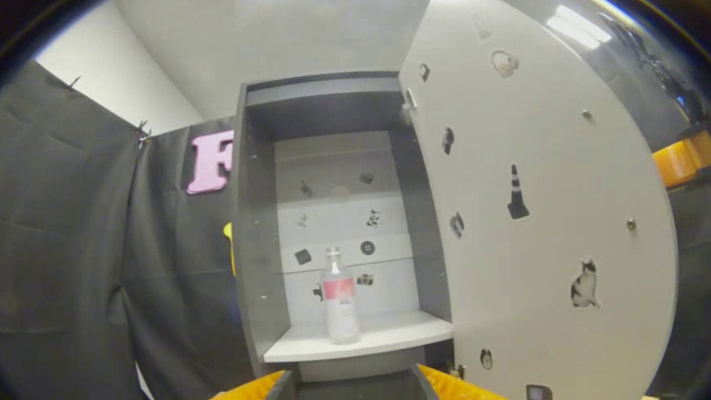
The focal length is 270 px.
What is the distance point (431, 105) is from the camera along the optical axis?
43.2 centimetres

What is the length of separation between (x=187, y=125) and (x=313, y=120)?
237.5 cm

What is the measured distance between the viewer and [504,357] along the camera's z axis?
0.24m

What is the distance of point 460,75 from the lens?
1.035 feet

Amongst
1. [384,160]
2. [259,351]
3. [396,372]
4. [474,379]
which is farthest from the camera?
[384,160]

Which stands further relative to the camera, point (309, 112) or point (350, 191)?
point (350, 191)

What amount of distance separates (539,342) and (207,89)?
3.13 metres

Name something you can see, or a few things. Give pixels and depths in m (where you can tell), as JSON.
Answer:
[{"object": "clear bottle", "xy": [340, 297]}, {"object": "white shelf", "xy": [394, 334], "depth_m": 0.463}, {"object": "grey cabinet", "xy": [258, 252], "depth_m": 0.523}]

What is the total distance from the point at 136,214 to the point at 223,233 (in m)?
0.50

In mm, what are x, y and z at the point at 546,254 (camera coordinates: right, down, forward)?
(184, 50, 199)

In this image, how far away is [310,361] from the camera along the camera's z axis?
604mm

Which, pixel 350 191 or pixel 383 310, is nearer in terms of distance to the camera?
pixel 383 310

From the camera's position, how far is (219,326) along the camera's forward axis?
0.80 metres

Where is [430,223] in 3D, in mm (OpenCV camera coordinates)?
(168, 57, 570)

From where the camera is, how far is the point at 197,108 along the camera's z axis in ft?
8.30

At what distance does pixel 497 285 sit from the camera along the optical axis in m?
0.28

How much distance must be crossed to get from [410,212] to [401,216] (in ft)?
0.21

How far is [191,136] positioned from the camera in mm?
1122
